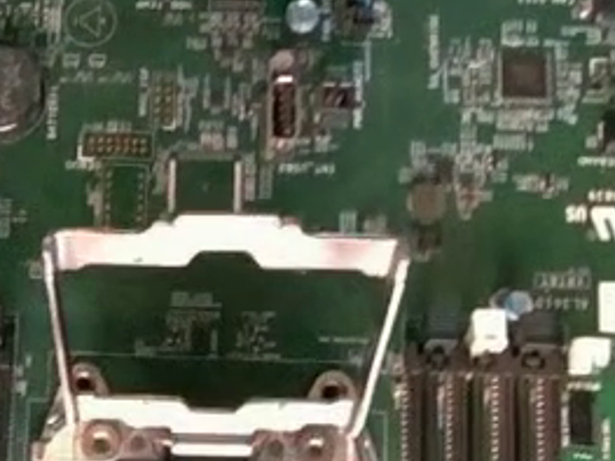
the green motherboard @ (524, 143) z distance from camera: 22.5 centimetres.
farther of the spot at pixel (496, 132) and the cpu cover @ (223, 244): The spot at pixel (496, 132).
camera-to-spot at pixel (230, 319) distance: 20.9 centimetres.
the spot at pixel (611, 52) depth value: 23.2 centimetres.
